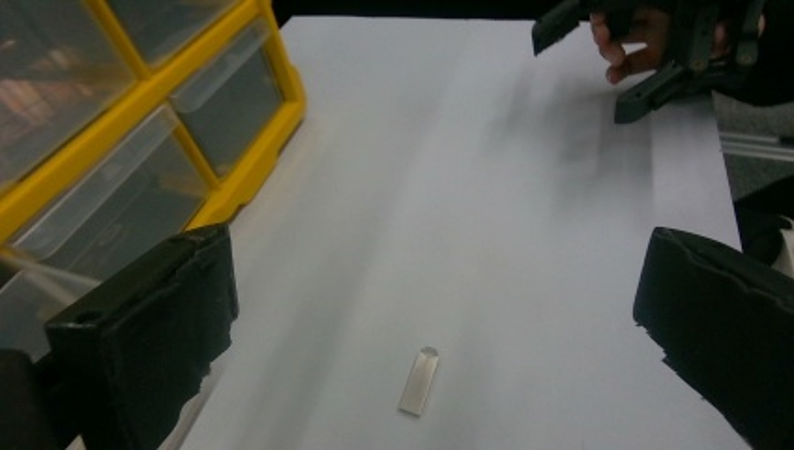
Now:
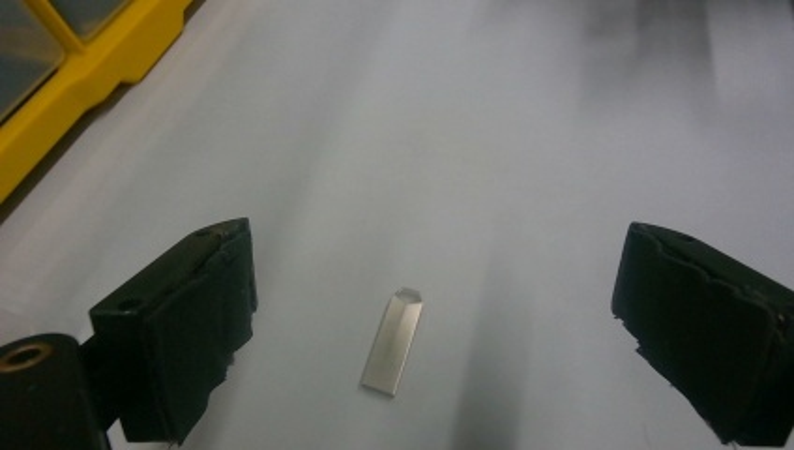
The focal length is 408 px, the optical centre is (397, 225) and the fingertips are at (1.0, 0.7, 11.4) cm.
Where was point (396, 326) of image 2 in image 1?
[422, 371]
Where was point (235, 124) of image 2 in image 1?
[313, 232]
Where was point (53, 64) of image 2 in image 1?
[203, 198]
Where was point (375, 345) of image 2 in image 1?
[408, 383]
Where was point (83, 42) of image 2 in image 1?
[220, 181]
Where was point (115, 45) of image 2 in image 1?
[238, 182]
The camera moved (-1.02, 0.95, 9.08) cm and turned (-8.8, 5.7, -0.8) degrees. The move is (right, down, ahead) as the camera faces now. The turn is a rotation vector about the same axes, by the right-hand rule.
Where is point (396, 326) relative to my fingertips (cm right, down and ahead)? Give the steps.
In image 1: (422, 371)
Lens distortion: small, but the parallax is too slight for a reliable depth
Depth by eye: about 15.2 cm
Right of the camera = (x - centre x) * depth / focal length = (396 - 397) * 15.2 / 408 = 0.0 cm
Down from the camera = (y - centre y) * depth / focal length = (326 - 225) * 15.2 / 408 = 3.8 cm
Offset = (right, down, depth) - fingertips = (0.0, 3.8, 15.2) - (1.0, 0.7, 11.4) = (-1.0, 3.1, 3.8) cm
Between the fingers? no
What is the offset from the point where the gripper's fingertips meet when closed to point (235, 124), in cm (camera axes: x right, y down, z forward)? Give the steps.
In image 1: (313, 232)
Lens distortion: small
Corrected for the turn = (313, 232) rotated by (8.8, -5.7, 0.8) degrees = (269, 167)
Shift in y = 167 - 124 = 43 px
Pixels from centre = 167 - 225 = -58 px
Depth = (focal length * move down - pixels from centre * move ahead) / shift = (408 * 0.95 - (-58) * 9.08) / 43 = (387.6 - (-526.64)) / 43 = 914.24 / 43 = 21.3 cm
Right of the camera = (x - centre x) * depth / focal length = (235 - 397) * 21.3 / 408 = -8.5 cm
Down from the camera = (y - centre y) * depth / focal length = (124 - 225) * 21.3 / 408 = -5.3 cm
Offset = (right, down, depth) - fingertips = (-8.5, -5.3, 21.3) - (1.0, 0.7, 11.4) = (-9.5, -6.0, 9.9) cm
Between the fingers? no
